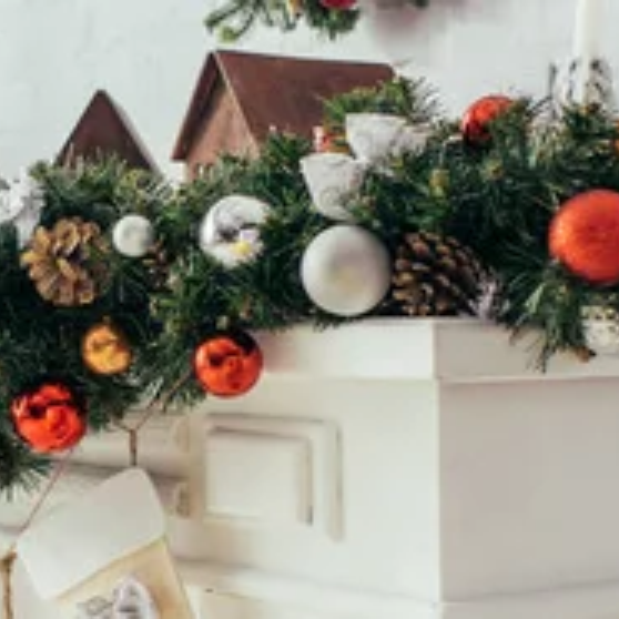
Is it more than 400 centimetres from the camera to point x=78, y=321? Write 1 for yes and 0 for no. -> 0
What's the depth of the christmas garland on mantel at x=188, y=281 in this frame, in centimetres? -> I'd estimate 271 centimetres.
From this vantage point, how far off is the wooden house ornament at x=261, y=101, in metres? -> Around 3.09 metres.
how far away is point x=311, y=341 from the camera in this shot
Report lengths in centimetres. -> The camera is 272 centimetres from point x=311, y=341.
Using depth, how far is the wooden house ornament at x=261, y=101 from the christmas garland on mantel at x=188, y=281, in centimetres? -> 43 centimetres
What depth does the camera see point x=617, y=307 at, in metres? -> 2.58 metres.
